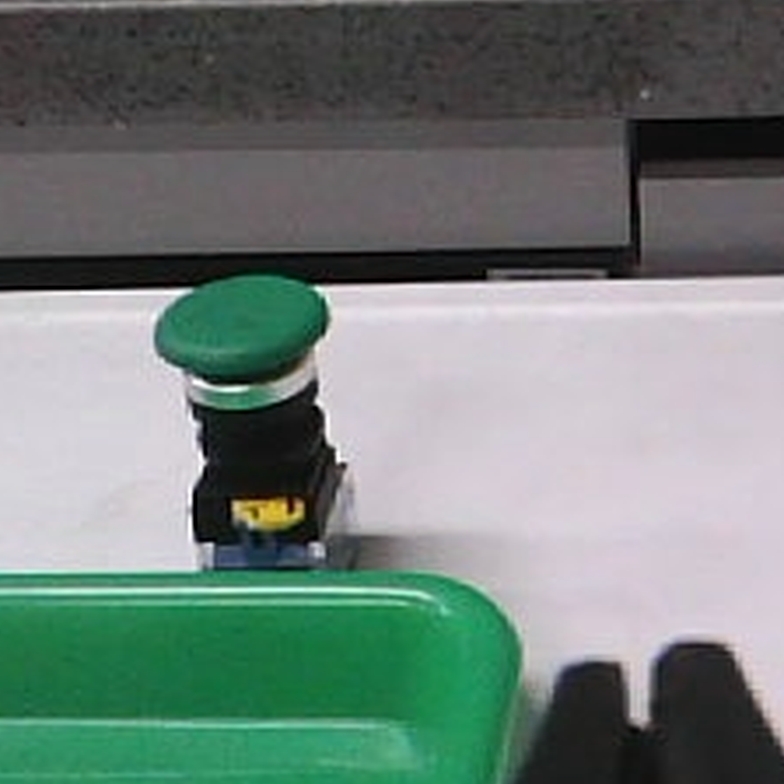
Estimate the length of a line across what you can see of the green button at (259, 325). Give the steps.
Actual size ≈ 3.7 cm
Opposite edges: (155, 339), (328, 317)
Size in pixels = √((328 − 155)² + (339 − 317)²) = 174 px
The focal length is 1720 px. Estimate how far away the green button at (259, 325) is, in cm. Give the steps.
Distance from the camera = focal length × actual size / size in pixels = 1720 × 3.7 / 174 = 36.6 cm
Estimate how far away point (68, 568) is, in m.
0.431
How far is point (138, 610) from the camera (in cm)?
37.4
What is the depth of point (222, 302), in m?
0.387
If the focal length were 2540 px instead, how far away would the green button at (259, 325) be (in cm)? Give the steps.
Distance from the camera = focal length × actual size / size in pixels = 2540 × 3.7 / 174 = 54.0 cm
